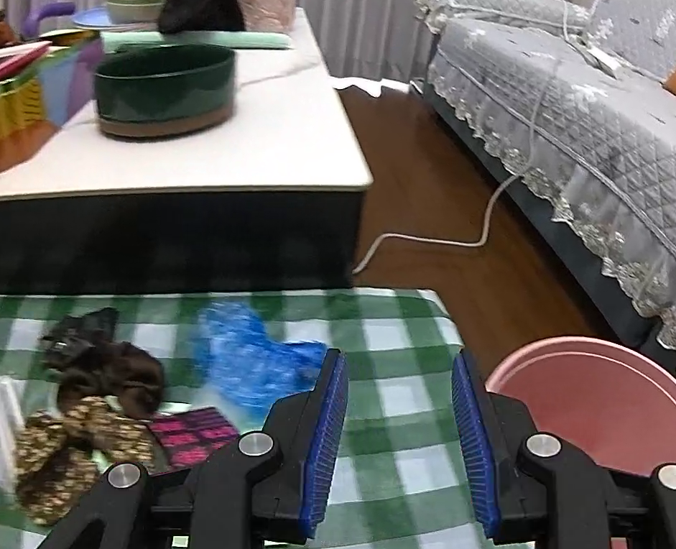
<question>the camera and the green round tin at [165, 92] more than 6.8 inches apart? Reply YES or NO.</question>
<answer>YES</answer>
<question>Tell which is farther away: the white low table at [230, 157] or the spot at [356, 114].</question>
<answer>The spot at [356, 114]</answer>
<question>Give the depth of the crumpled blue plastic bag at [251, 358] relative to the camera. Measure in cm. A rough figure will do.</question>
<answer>27 centimetres</answer>
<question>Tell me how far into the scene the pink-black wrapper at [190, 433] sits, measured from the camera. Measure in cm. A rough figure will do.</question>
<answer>22 centimetres</answer>
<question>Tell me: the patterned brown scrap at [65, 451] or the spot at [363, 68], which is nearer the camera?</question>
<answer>The patterned brown scrap at [65, 451]</answer>
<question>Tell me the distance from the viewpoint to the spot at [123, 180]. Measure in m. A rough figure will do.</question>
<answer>0.29 metres</answer>
